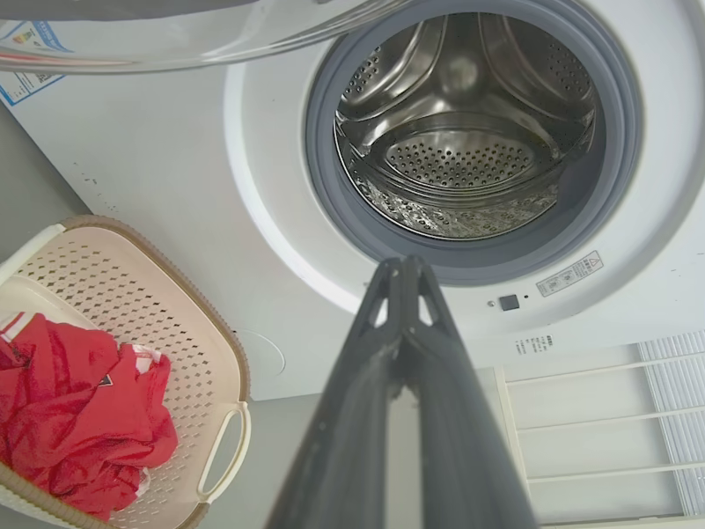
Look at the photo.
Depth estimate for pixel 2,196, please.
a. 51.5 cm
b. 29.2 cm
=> a
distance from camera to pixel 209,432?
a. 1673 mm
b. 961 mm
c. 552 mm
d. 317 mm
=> c
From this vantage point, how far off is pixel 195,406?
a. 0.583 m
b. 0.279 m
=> a
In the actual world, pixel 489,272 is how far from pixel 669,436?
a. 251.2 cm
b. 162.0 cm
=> b
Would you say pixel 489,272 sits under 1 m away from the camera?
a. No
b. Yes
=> b
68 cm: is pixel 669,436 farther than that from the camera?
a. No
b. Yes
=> b
